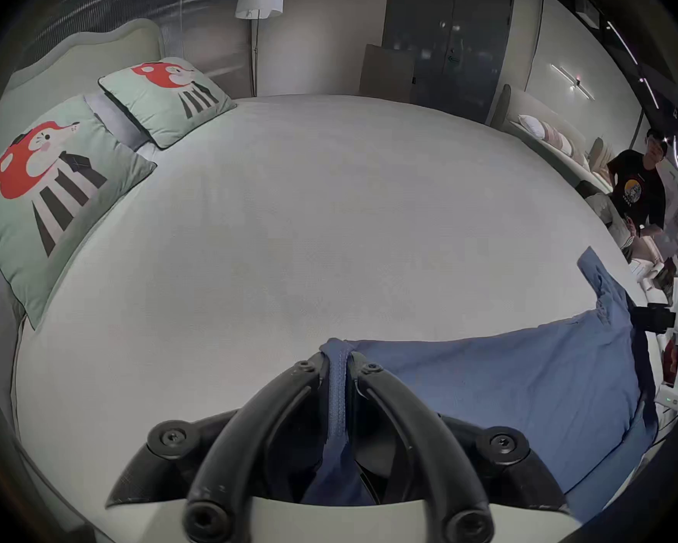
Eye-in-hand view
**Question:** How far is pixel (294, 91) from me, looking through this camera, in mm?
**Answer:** Measured from the camera, pixel (294, 91) is 1781 millimetres away.

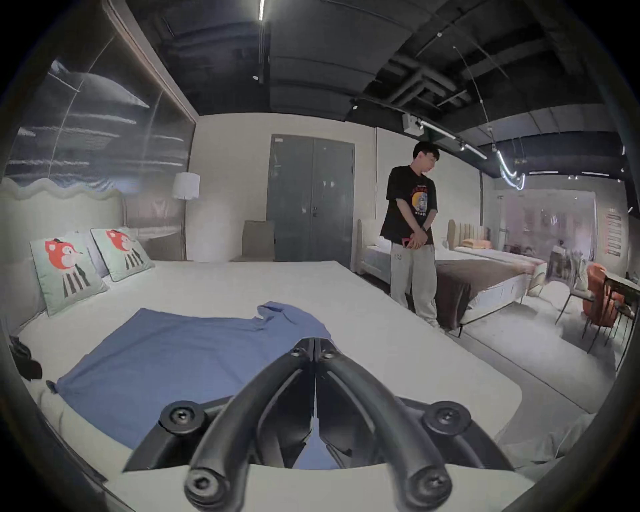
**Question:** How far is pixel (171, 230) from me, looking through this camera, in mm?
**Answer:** Measured from the camera, pixel (171, 230) is 2084 millimetres away.

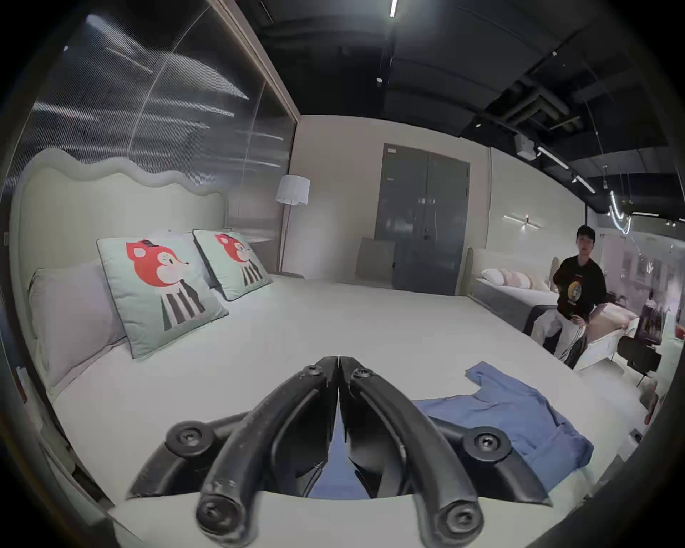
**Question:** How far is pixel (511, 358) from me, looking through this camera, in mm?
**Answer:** Measured from the camera, pixel (511, 358) is 544 millimetres away.

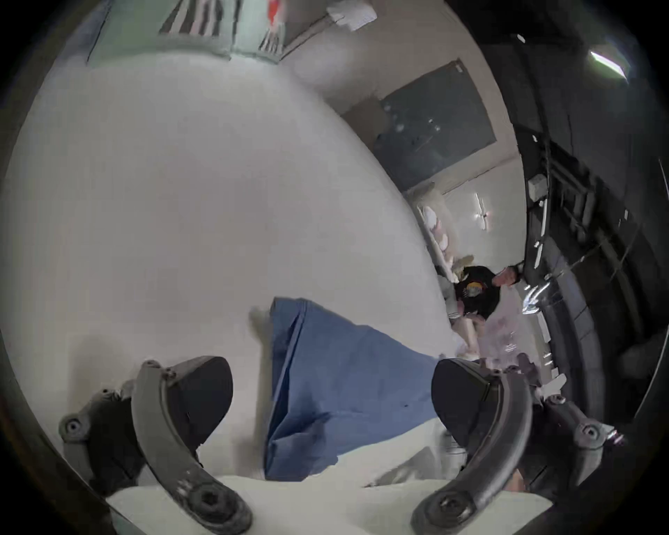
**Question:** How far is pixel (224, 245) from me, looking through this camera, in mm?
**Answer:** Measured from the camera, pixel (224, 245) is 137 millimetres away.

